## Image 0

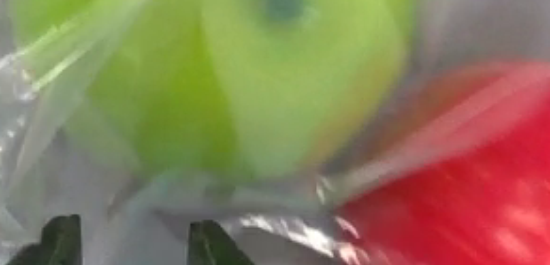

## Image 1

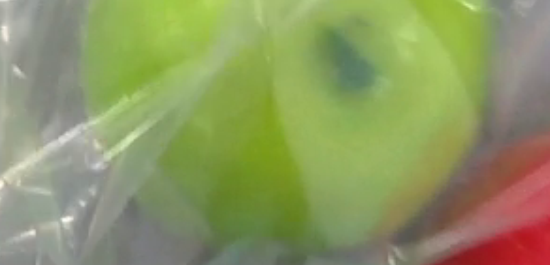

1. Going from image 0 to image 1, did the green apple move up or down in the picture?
down
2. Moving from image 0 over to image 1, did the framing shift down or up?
up
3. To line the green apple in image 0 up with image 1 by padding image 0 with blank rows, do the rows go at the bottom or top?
top
